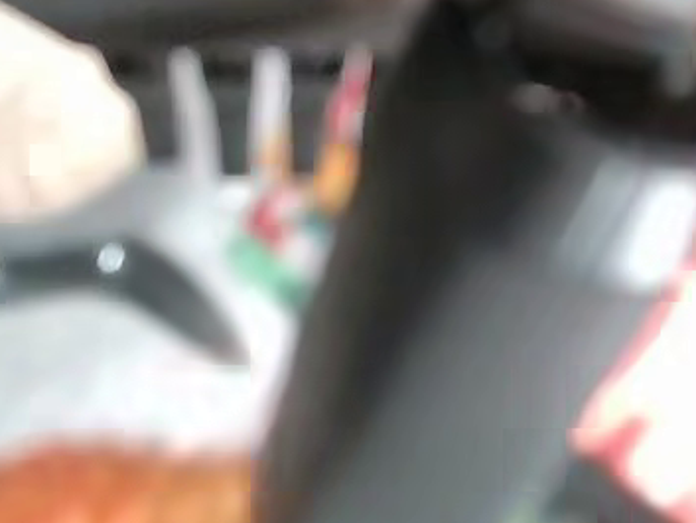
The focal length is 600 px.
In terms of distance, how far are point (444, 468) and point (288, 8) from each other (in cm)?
5.4

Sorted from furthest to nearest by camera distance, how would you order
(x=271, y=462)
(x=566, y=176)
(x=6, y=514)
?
(x=6, y=514)
(x=271, y=462)
(x=566, y=176)

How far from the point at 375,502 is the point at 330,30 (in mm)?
60

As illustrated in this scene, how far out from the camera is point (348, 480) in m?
0.081

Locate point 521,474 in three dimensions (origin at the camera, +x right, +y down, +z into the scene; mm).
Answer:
(20, 25, 74)

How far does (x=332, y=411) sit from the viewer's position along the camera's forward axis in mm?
75

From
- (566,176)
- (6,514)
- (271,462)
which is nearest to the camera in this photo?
(566,176)

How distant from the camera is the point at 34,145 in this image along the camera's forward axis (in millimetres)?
311

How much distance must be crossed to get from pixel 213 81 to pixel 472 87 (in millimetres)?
86

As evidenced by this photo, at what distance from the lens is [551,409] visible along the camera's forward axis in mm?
65

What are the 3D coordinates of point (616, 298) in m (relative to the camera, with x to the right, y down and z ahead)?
(0.022, 0.003, 0.053)

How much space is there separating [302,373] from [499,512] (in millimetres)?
31

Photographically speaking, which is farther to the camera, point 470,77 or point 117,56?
point 117,56

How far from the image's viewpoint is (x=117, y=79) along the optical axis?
118mm

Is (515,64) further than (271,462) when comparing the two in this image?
No

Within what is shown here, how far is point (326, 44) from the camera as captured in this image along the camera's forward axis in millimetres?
71

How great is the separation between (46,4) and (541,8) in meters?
0.047

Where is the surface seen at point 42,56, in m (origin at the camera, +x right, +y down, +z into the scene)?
(-0.155, -0.104, 0.284)

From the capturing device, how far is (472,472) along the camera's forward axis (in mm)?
73

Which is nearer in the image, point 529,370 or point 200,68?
point 529,370

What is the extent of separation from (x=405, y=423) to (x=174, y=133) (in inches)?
3.78

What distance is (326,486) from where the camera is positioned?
84 millimetres

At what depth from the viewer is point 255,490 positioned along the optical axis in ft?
0.344
